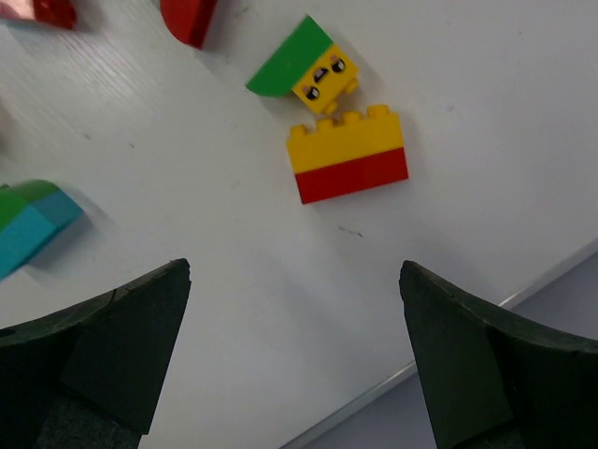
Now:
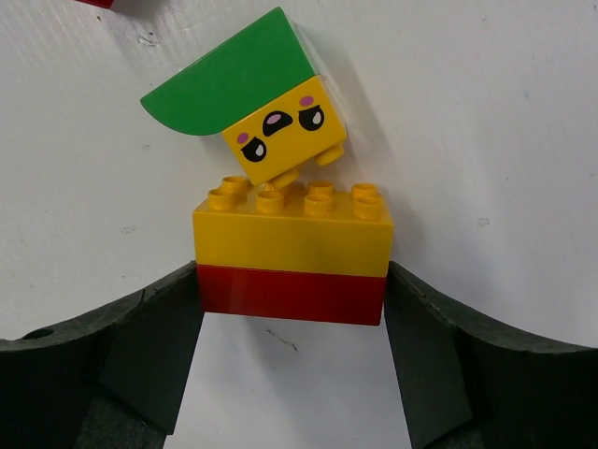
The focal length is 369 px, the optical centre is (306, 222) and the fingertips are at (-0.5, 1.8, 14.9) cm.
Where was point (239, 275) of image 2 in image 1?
[319, 172]
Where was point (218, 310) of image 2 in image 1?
[312, 199]
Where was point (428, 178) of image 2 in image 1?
[409, 90]
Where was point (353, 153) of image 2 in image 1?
[361, 90]
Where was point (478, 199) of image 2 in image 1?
[443, 94]
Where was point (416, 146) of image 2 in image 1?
[396, 74]
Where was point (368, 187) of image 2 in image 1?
[376, 105]
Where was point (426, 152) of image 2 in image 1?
[403, 75]
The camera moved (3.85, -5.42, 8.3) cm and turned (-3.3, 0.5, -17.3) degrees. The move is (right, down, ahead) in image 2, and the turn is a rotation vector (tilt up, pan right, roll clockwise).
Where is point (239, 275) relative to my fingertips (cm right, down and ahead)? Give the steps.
Match in image 1: (319, 172)
Lens distortion: small
Without the rotation = (319, 172) rotated by (3.3, -0.5, 17.3) degrees = (334, 156)
Disparity in y = 156 - 275 = -119 px
Pixels from centre = 156 - 222 = -66 px
Depth = (focal length × move down - pixels from centre × move ahead) / disparity = (369 × (-5.42) - (-66) × 8.3) / (-119) = (-1999.98 - (-547.8)) / (-119) = -1452.18 / (-119) = 12.2 cm
Right of the camera = (x - centre x) × depth / focal length = (239 - 306) × 12.2 / 369 = -2.2 cm
Down from the camera = (y - centre y) × depth / focal length = (275 - 222) × 12.2 / 369 = 1.8 cm
Offset = (right, down, depth) - fingertips = (-2.2, 1.8, 12.2) - (-0.5, 1.8, 14.9) = (-1.7, 0.0, -2.7) cm
Is that point where the fingertips would close? no
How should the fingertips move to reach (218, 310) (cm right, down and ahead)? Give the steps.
Match in image 1: (312, 199)
Lens distortion: small
Without the rotation = (312, 199) rotated by (3.3, -0.5, 17.3) degrees = (319, 180)
Disparity in y = 180 - 310 = -130 px
Pixels from centre = 180 - 222 = -42 px
Depth = (focal length × move down - pixels from centre × move ahead) / disparity = (369 × (-5.42) - (-42) × 8.3) / (-130) = (-1999.98 - (-348.6)) / (-130) = -1651.38 / (-130) = 12.7 cm
Right of the camera = (x - centre x) × depth / focal length = (218 - 306) × 12.7 / 369 = -3.0 cm
Down from the camera = (y - centre y) × depth / focal length = (310 - 222) × 12.7 / 369 = 3.0 cm
Offset = (right, down, depth) - fingertips = (-3.0, 3.0, 12.7) - (-0.5, 1.8, 14.9) = (-2.5, 1.2, -2.2) cm
Is that point where the fingertips would close? maybe
